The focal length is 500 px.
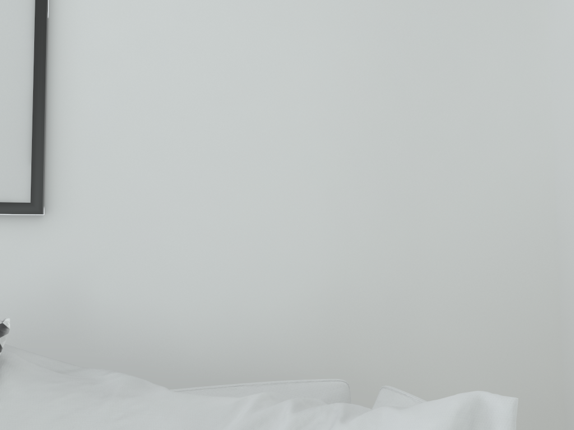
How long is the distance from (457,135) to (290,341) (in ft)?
1.99

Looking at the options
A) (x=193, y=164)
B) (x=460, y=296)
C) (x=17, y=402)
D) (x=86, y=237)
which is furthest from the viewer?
(x=460, y=296)

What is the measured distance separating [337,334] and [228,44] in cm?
63

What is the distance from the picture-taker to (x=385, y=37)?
1.11 metres

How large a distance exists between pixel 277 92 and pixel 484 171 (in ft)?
1.73

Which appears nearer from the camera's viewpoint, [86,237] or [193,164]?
[86,237]

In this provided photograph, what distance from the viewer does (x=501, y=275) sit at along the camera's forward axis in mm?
1166

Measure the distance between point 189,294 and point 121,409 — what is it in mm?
439

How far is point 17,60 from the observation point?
34.2 inches

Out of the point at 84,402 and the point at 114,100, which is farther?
the point at 114,100

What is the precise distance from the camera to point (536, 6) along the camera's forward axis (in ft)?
4.09

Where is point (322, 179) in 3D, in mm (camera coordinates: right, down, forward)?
(75, -75, 1042)

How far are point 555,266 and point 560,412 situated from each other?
0.35 meters

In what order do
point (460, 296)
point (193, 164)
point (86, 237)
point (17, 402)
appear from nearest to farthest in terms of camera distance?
point (17, 402) → point (86, 237) → point (193, 164) → point (460, 296)

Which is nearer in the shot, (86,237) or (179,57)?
(86,237)

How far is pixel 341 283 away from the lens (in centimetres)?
104

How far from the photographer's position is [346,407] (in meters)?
0.49

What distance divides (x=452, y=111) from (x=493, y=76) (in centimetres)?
15

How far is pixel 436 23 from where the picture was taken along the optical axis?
45.4 inches

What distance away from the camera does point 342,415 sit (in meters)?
0.47

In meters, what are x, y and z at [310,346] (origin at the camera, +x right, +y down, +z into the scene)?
(0.05, 0.27, 1.01)

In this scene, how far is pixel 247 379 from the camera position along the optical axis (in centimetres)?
97

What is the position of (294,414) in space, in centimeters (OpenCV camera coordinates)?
(1, 19, 48)
